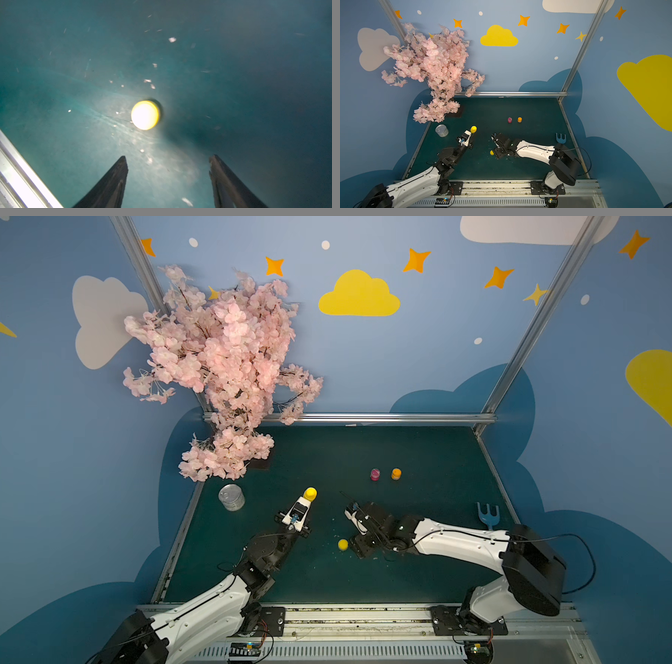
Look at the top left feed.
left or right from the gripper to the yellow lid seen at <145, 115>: left
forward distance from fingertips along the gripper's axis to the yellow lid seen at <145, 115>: 0.05 metres
